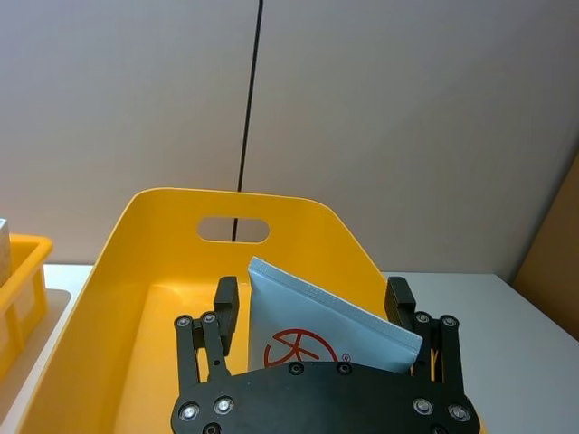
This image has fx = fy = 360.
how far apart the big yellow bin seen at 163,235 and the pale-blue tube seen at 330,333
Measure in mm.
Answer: approx. 279 millimetres
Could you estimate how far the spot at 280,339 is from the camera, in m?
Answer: approx. 0.147 metres
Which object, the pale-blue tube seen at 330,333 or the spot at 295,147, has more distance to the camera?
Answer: the spot at 295,147
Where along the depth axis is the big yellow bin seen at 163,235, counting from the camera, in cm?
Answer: approx. 37.3 centimetres
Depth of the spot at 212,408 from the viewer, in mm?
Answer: approx. 107 millimetres
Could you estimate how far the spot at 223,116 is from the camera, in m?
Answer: approx. 0.377 metres
